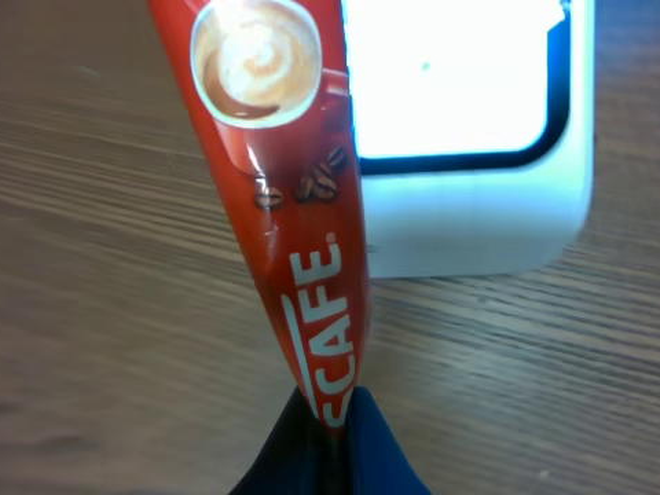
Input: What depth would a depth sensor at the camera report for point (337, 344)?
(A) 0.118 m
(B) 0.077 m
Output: (B)
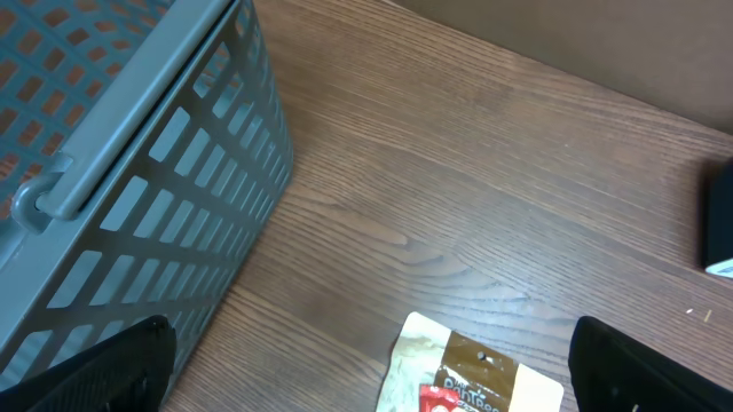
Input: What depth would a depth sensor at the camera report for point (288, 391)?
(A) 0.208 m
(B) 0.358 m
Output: (B)
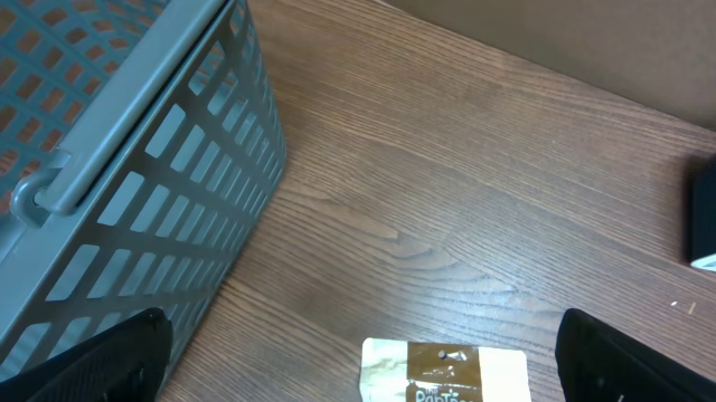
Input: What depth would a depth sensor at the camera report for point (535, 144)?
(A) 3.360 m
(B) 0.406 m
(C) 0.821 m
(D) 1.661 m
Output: (B)
